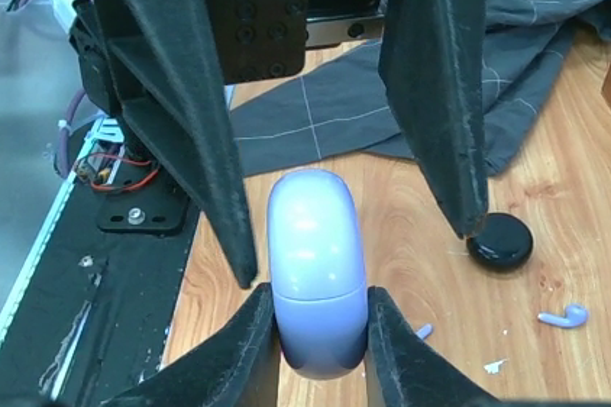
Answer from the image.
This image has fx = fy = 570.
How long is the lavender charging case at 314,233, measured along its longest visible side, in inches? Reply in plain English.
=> About 2 inches.
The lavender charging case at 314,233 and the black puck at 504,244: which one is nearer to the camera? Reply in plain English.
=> That's the lavender charging case.
